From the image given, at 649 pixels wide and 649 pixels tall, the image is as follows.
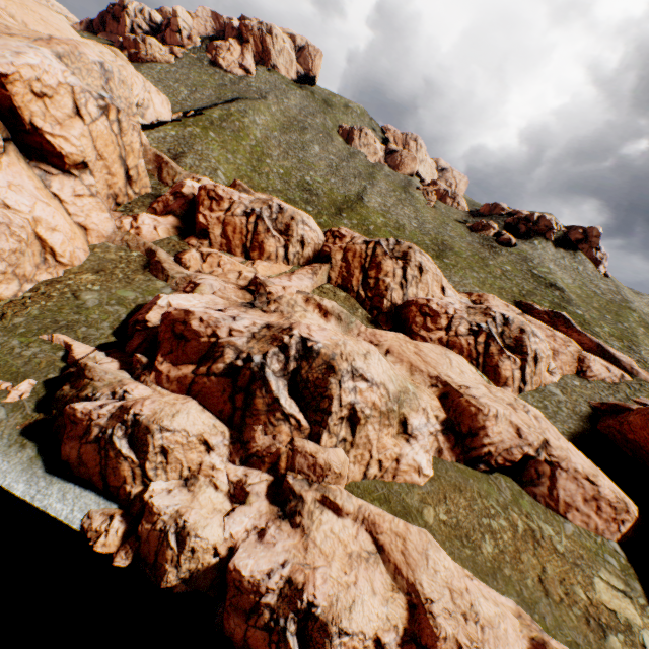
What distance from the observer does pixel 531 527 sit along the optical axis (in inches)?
856

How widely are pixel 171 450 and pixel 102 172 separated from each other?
3596 centimetres

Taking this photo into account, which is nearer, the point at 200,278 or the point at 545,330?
the point at 200,278

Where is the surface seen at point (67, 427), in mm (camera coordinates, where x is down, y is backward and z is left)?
(5675, -17891, 14173)

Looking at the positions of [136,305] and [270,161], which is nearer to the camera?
[136,305]

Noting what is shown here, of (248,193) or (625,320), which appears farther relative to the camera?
(625,320)

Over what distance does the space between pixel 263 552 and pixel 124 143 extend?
4572 centimetres

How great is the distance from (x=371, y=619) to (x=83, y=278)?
3343 cm

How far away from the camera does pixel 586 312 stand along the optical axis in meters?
55.7

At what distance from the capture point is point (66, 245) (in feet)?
99.9

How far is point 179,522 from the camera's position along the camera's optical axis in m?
15.3

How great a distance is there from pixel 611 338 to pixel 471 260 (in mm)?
25112

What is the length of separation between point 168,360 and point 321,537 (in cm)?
1428

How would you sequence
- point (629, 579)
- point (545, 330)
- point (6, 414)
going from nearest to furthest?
point (6, 414)
point (629, 579)
point (545, 330)

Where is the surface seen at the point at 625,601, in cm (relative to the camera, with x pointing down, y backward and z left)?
(1651, -1931, -1789)

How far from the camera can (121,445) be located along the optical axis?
16.8 meters

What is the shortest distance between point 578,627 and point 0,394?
35.3 meters

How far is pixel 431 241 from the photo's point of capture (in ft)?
214

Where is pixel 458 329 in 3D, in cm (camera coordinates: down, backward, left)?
(49, -3475, -1439)

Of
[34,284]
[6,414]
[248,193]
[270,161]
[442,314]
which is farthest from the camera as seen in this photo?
[270,161]

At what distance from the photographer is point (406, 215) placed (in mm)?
72250

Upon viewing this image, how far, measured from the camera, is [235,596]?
14219 mm

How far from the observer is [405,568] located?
15.9 metres
